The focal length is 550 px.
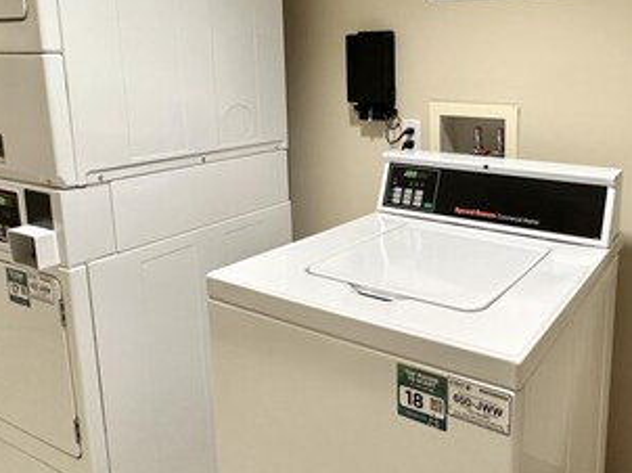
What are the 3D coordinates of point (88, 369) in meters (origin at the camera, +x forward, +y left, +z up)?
(1.55, 0.50, -0.30)

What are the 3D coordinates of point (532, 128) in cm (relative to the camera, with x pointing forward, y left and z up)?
(151, -65, 32)

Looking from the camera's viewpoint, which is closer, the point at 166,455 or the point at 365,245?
the point at 365,245

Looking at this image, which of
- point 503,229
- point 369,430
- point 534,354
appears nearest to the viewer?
point 534,354

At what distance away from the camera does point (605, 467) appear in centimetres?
163

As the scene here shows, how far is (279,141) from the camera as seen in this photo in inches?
76.2

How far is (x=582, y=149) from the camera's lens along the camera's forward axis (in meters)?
1.42

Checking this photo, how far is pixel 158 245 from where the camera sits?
1.63m

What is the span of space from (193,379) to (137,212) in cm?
54

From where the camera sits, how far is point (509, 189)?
1290 mm

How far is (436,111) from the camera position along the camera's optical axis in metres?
1.71

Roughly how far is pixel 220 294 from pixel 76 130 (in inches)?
21.7

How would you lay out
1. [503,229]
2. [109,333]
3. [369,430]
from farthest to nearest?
[109,333]
[503,229]
[369,430]

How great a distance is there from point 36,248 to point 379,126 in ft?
3.32

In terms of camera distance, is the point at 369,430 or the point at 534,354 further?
the point at 369,430

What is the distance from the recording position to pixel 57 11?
1.30 metres

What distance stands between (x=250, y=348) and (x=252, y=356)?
2cm

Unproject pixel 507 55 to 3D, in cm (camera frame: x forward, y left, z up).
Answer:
(151, -57, 54)

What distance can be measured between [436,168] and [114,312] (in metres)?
0.88

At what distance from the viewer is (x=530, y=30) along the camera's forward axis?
1.44 meters

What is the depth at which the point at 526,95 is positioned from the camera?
1498 mm

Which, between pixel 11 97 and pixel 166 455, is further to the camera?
pixel 166 455

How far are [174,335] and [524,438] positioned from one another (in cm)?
113
